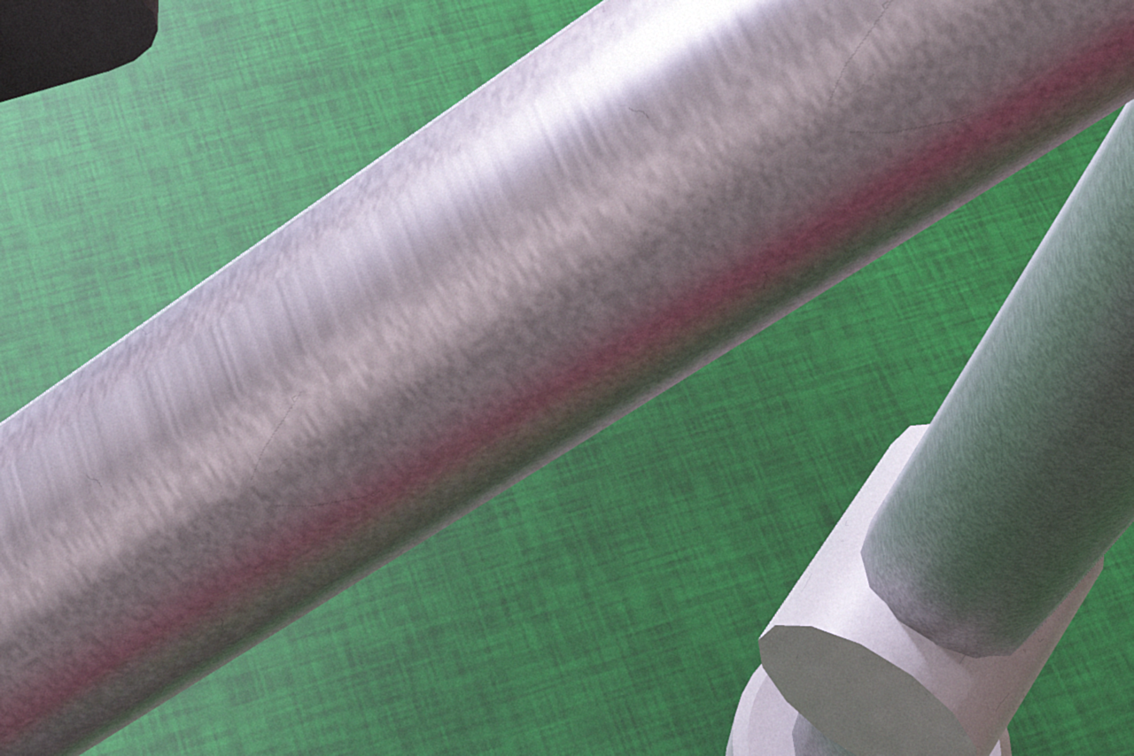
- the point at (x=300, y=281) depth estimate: 29.8 centimeters.
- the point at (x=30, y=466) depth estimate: 31.5 centimeters.
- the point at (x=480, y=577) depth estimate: 72.1 centimeters.
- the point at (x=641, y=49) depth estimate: 28.0 centimeters.
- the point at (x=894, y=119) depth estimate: 27.1 centimeters.
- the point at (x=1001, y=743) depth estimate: 66.3 centimeters.
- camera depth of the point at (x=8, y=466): 31.7 centimeters.
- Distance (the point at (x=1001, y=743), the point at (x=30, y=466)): 41.2 centimeters.
